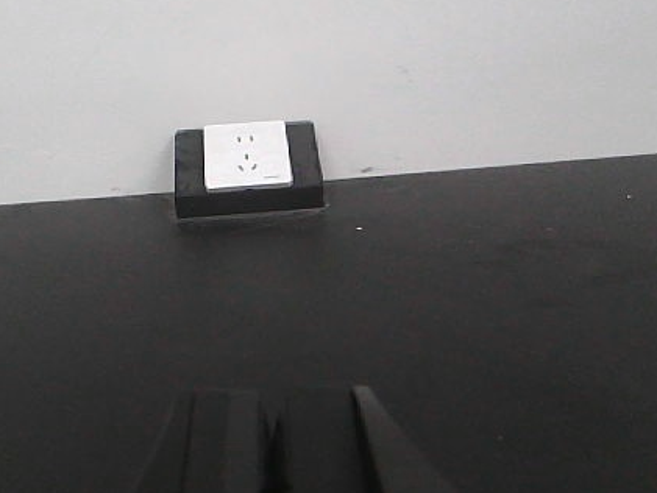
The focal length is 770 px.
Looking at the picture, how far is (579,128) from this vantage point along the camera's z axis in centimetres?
85.9

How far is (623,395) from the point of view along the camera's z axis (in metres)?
0.429

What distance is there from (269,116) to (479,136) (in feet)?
0.753

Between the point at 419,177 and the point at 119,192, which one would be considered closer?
the point at 419,177

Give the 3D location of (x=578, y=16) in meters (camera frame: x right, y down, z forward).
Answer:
(0.252, -0.235, 0.808)

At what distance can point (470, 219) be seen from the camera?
0.668 meters

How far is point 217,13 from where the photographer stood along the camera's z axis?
30.07 inches

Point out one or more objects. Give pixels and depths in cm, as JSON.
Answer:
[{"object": "black block", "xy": [305, 167], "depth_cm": 74.8}]

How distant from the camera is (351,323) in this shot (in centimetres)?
51.0

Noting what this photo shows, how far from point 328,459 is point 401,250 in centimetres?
52.2

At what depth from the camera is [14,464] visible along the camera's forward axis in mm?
390

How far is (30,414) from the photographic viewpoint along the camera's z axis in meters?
0.429

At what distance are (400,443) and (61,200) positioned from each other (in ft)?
2.327

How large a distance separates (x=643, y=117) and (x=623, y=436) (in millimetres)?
555

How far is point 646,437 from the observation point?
15.63 inches

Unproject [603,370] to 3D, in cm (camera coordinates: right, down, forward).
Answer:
(15.4, 7.0, 45.2)

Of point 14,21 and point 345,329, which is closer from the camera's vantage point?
point 345,329

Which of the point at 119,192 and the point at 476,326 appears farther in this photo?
the point at 119,192
